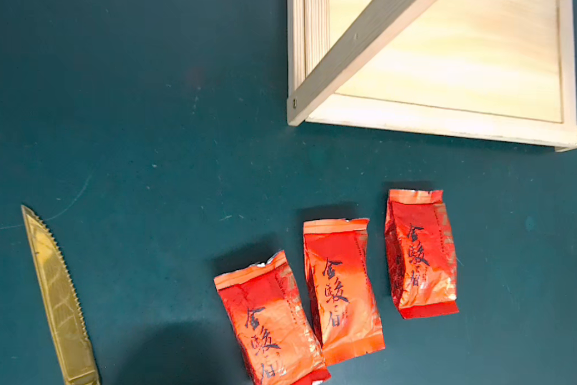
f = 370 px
[INFO] width (the bag at (422, 255)): 0.056 m
[INFO] distance between the packet at (258, 290) and the bag at (422, 255): 0.137 m
[INFO] depth of the packet at (258, 290): 0.265 m
